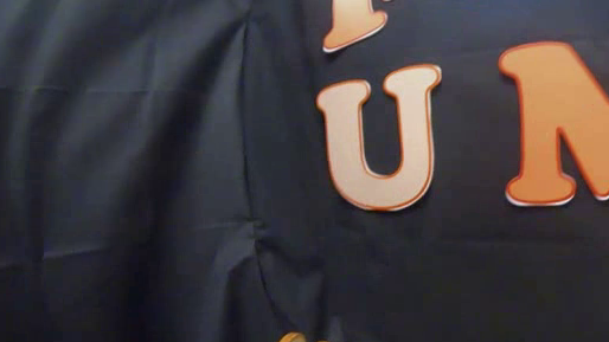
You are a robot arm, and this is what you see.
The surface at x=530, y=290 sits 59.2 cm from the camera.
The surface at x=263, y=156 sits 109.9 cm from the camera.
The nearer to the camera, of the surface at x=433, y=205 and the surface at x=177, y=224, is the surface at x=433, y=205.
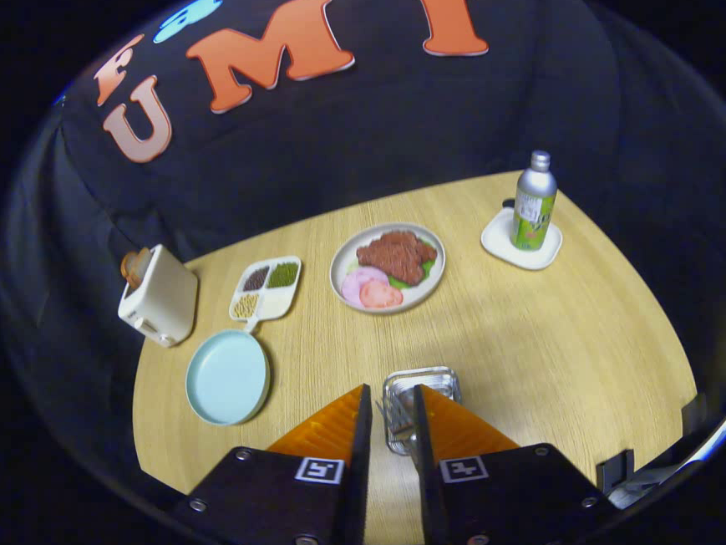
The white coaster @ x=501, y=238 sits 47.4 cm from the camera.
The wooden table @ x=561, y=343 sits 30.8 cm from the camera.
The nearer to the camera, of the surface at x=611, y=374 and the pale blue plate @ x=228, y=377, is the surface at x=611, y=374.
